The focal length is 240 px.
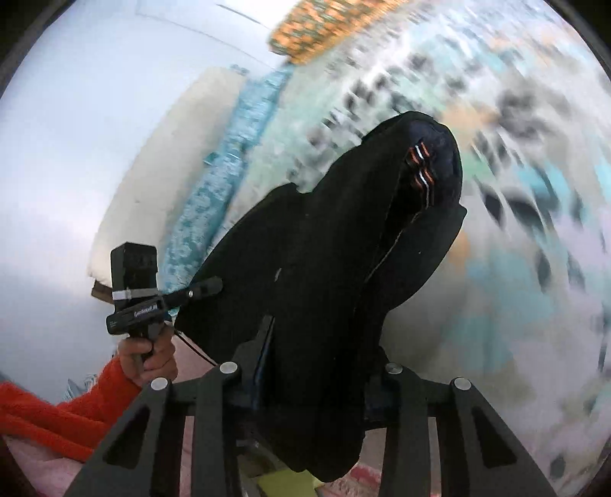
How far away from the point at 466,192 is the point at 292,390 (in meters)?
0.190

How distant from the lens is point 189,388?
0.066 m

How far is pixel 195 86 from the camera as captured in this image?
106.6 cm

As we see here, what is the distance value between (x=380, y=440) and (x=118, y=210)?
124.6cm

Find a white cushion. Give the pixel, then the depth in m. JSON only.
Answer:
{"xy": [160, 153], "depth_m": 0.938}

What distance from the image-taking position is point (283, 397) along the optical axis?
82 mm

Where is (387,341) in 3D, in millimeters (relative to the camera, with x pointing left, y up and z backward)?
(-61, -61, -169)

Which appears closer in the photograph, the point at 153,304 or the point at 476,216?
the point at 476,216

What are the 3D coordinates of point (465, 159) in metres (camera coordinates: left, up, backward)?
(-0.143, 0.094, -0.165)

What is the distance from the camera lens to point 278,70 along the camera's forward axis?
102.4 cm

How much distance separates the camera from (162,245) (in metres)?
0.929

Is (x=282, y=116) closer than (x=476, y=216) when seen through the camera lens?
No

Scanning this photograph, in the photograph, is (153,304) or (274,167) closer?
(153,304)

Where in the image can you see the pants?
(324,248)

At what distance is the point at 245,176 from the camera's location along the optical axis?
2.586 ft

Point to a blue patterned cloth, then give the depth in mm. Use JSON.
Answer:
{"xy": [228, 161], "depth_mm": 843}

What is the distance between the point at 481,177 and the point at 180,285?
0.907m

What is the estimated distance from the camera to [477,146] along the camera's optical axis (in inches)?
6.17

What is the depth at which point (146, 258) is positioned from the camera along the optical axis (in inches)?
10.75

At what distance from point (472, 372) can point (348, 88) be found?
55.1 cm
